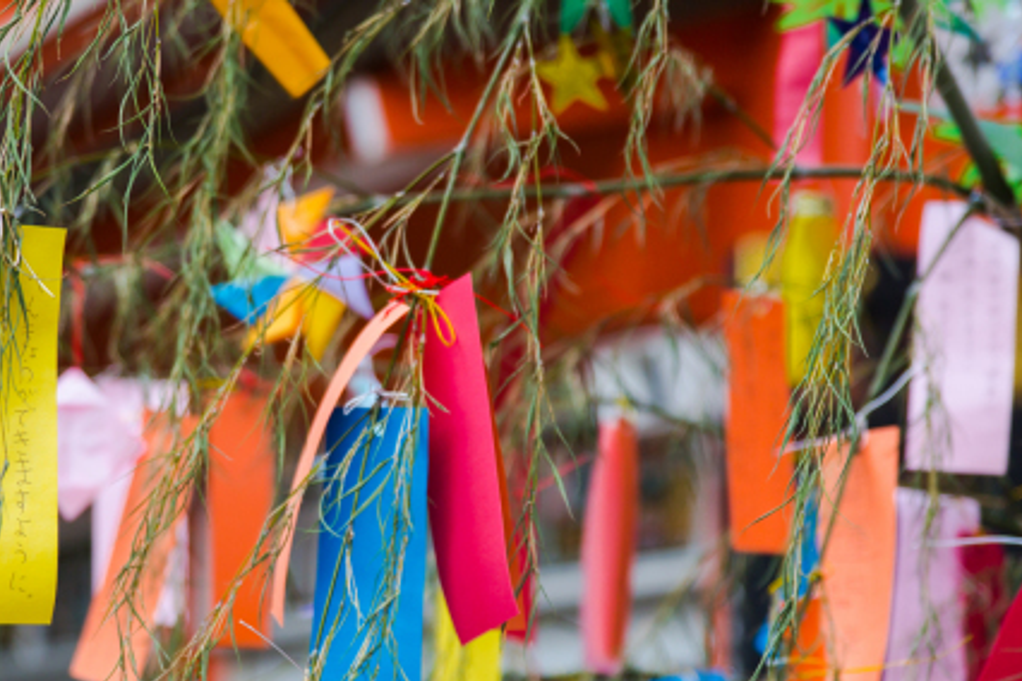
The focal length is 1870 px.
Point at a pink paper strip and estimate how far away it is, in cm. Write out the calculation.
Location: (464, 473)
Opposite edges: (449, 286), (473, 636)
Size in the image = √((473 − 449)² + (636 − 286)²) = 351 px
Actual size ≈ 15.9 cm
Distance = focal length × actual size / size in the image = 1870 × 15.9 / 351 = 84.7 cm
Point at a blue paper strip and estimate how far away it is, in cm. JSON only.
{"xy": [373, 588], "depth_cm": 83.6}
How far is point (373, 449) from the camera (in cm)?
84.6
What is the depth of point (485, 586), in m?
0.83
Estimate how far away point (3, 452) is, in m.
0.83
